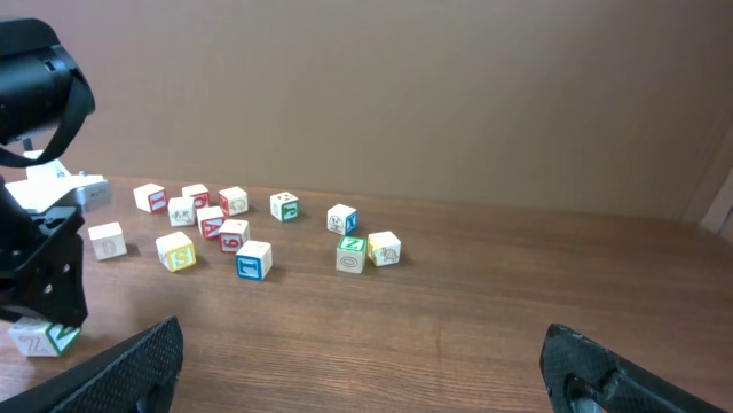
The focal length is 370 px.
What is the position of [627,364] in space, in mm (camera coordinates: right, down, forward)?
(51, 31, 71)

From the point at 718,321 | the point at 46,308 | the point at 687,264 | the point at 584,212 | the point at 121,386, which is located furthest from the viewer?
the point at 584,212

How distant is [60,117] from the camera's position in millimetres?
248

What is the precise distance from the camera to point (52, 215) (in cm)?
27.0

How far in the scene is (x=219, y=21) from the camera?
0.539 metres

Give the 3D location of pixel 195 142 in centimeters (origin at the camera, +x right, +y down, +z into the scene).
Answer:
(-28.1, -10.5, 62.2)

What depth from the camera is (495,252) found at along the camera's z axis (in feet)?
1.633

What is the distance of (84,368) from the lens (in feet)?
0.218

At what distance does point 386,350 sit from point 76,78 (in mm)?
317

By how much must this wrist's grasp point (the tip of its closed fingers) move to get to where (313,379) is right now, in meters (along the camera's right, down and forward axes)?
(-0.040, 0.107, 0.207)

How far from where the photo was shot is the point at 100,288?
1.255ft

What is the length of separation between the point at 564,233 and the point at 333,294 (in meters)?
0.374

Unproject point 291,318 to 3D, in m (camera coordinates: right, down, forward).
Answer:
(-0.070, 0.111, 0.364)

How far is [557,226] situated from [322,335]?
0.421 m

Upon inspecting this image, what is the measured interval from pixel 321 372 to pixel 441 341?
11.6cm

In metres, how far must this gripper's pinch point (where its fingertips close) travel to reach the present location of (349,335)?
0.268

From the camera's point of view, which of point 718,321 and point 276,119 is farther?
point 276,119

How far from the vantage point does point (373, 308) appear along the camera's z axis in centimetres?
38.3

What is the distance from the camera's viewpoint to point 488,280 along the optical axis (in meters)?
0.440

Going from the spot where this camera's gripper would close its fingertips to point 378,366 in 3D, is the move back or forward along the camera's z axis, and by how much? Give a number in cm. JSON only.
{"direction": "forward", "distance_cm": 22.3}

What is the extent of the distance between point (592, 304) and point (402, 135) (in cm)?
34.8

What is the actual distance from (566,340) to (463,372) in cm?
26.2

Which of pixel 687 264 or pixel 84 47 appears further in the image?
pixel 84 47

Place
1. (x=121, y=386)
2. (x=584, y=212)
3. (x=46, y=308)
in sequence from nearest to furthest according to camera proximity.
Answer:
(x=121, y=386) < (x=46, y=308) < (x=584, y=212)

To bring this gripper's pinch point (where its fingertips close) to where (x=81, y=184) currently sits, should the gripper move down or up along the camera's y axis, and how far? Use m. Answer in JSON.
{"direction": "up", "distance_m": 0.053}

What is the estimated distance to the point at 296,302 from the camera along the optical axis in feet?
1.263

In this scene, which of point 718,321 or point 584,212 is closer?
point 718,321
